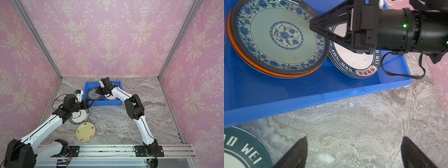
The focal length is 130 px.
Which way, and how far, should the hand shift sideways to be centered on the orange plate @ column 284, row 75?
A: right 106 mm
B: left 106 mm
B
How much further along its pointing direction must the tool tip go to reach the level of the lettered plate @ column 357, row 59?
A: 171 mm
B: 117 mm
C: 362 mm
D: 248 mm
D
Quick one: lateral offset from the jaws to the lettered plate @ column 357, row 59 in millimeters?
Right 11 mm
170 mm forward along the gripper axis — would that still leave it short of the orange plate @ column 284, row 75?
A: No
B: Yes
A
